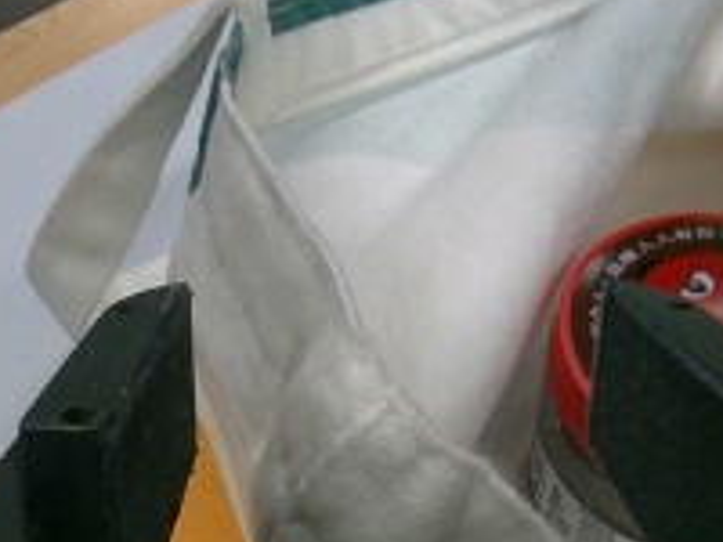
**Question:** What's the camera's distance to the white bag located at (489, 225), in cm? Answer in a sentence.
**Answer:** Looking through the camera, the white bag located at (489, 225) is about 17.7 cm away.

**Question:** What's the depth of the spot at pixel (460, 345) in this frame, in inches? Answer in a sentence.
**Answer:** Measured from the camera, the spot at pixel (460, 345) is 6.5 in away.

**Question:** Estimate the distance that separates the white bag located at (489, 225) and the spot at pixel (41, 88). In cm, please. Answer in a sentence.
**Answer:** The white bag located at (489, 225) and the spot at pixel (41, 88) sit about 26.0 cm from each other.

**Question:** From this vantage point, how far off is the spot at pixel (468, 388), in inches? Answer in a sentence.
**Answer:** In camera coordinates, the spot at pixel (468, 388) has a depth of 6.4 in.

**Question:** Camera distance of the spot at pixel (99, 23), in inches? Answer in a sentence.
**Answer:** The spot at pixel (99, 23) appears at a camera distance of 16.5 in.

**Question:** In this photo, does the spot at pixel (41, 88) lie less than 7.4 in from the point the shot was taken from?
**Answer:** no

